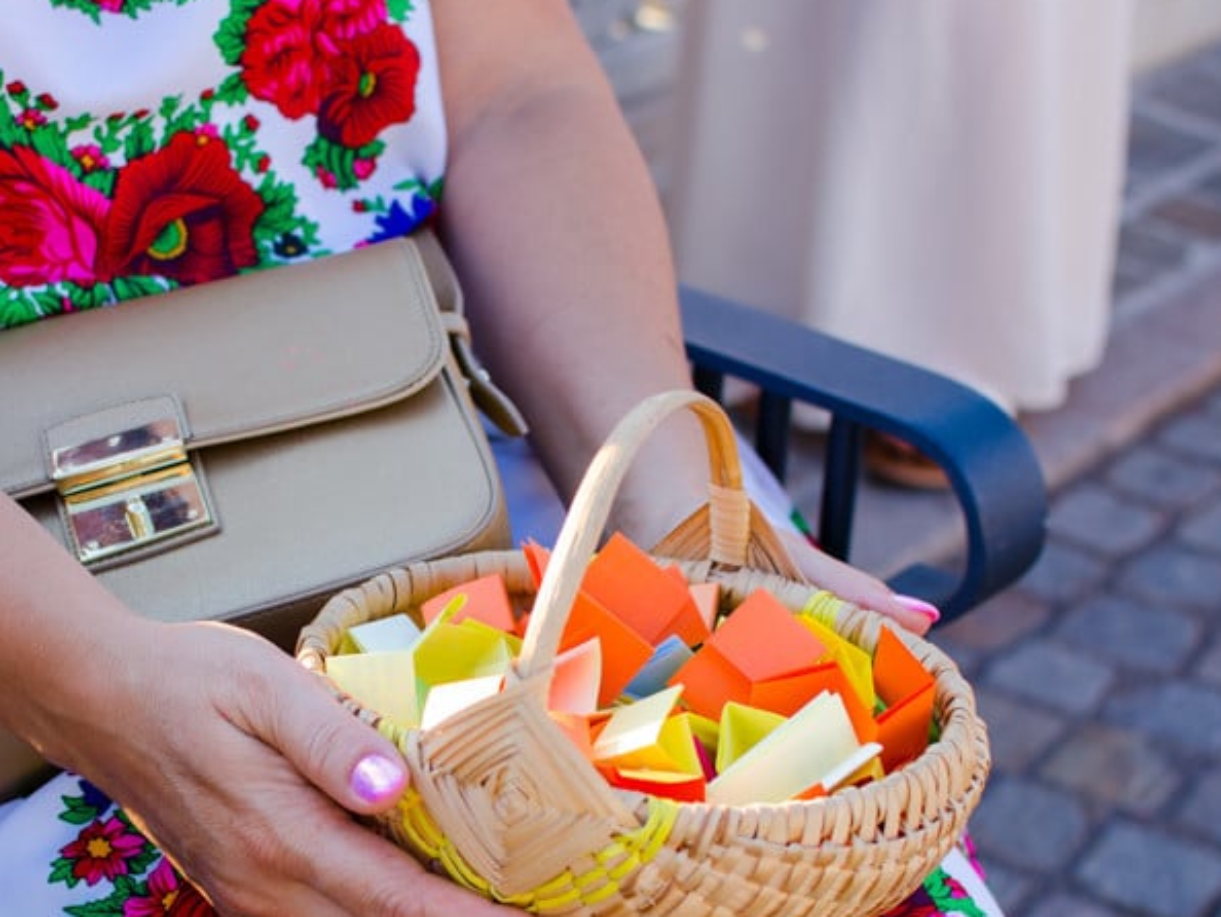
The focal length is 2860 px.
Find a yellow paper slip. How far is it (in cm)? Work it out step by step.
Position in the image: (790, 755)
Edge pixels: (712, 802), (849, 718)
Apparent span = sqrt((849 - 712)**2 + (802 - 718)**2) = 161 px
True span ~ 5.7 cm
Depth = focal length * true span / apparent span = 2860 * 5.7 / 161 = 101.3 cm
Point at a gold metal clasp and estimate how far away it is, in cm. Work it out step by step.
Position in the image: (130, 492)
Edge pixels: (62, 500), (200, 480)
Apparent span = sqrt((200 - 62)**2 + (500 - 480)**2) = 139 px
True span ~ 5.4 cm
Depth = focal length * true span / apparent span = 2860 * 5.4 / 139 = 111.1 cm
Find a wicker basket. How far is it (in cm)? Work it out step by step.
Position in the image: (650, 841)
Edge pixels: (317, 619), (921, 878)
Apparent span = sqrt((921 - 317)**2 + (878 - 619)**2) = 657 px
True span ~ 22.3 cm
Depth = focal length * true span / apparent span = 2860 * 22.3 / 657 = 97.1 cm
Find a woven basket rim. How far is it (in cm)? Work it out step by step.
Position in the image: (749, 580)
Edge pixels: (329, 599), (977, 722)
Apparent span = sqrt((977 - 329)**2 + (722 - 599)**2) = 660 px
True span ~ 24.5 cm
Depth = focal length * true span / apparent span = 2860 * 24.5 / 660 = 106.2 cm
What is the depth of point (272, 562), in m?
1.12
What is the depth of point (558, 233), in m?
1.27
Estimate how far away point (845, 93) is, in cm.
207.7
